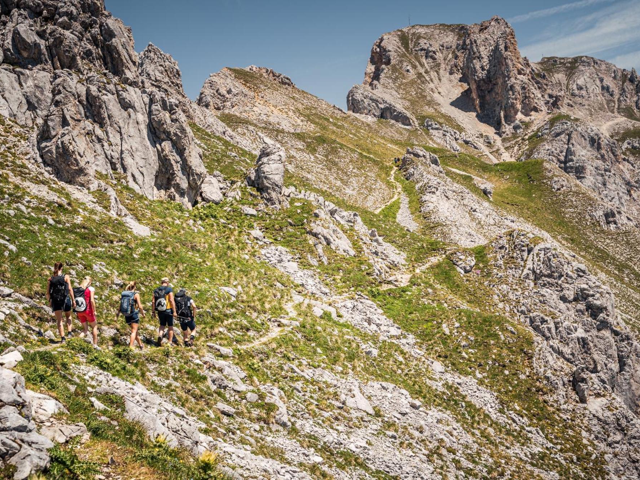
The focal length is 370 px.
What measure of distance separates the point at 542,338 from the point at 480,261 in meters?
13.9

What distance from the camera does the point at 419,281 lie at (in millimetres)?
36690

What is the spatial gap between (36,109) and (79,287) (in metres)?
22.5

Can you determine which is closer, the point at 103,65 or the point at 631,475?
the point at 631,475

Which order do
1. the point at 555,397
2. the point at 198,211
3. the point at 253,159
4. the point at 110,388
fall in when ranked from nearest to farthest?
1. the point at 110,388
2. the point at 555,397
3. the point at 198,211
4. the point at 253,159

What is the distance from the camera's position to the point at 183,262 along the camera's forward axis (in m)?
24.1

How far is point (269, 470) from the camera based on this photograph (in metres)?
11.7

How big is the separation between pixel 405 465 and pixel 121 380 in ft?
39.9

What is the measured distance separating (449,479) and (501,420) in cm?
922

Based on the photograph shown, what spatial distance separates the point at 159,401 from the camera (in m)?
11.8

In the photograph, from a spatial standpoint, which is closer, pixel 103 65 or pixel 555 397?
pixel 555 397

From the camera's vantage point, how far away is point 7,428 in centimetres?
703

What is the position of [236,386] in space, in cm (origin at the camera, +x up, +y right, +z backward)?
(-602, -343, -1545)

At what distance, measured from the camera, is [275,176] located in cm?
3978

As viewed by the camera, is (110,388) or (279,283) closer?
(110,388)

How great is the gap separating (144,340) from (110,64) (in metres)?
35.9

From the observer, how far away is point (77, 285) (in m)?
16.8

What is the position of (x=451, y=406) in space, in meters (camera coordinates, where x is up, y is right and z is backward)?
(-10.44, 8.27, -22.95)

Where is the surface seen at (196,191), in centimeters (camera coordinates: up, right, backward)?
(467, -1175, -3591)

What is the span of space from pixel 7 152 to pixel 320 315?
22.6 m

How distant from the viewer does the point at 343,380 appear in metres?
19.9

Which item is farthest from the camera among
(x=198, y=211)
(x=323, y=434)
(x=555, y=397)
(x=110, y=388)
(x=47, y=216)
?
(x=198, y=211)

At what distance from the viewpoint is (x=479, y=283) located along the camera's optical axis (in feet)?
132
